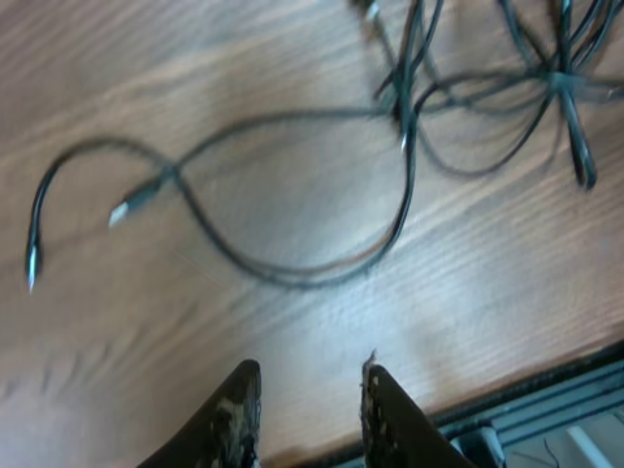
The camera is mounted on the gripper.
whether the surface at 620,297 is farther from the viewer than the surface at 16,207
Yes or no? yes
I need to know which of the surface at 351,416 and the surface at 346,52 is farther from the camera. It's the surface at 351,416.
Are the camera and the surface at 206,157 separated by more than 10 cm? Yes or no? yes
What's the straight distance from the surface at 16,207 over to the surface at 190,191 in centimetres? It comes to 12 cm.
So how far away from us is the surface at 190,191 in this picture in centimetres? Around 30 cm.
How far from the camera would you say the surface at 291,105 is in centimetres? 29 cm or so.
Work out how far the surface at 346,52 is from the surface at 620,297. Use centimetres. About 31 cm.
